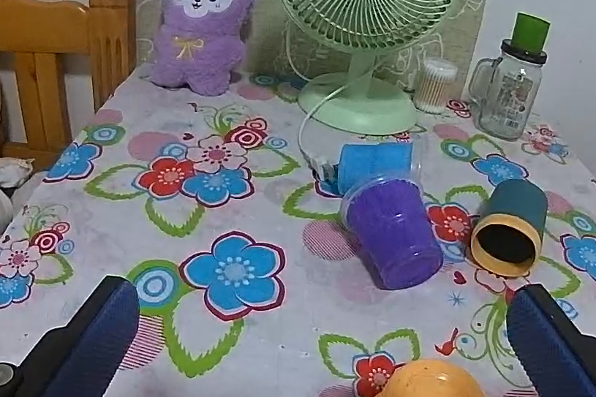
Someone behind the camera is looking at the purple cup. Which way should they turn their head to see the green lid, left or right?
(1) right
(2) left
1

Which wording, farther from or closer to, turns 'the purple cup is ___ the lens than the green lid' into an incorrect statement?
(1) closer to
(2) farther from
2

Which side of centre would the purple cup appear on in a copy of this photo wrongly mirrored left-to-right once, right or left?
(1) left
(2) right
1

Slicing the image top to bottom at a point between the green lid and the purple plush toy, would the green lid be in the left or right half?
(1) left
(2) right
2

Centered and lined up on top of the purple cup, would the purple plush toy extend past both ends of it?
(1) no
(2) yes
2

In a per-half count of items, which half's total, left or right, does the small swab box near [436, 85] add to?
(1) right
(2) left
1

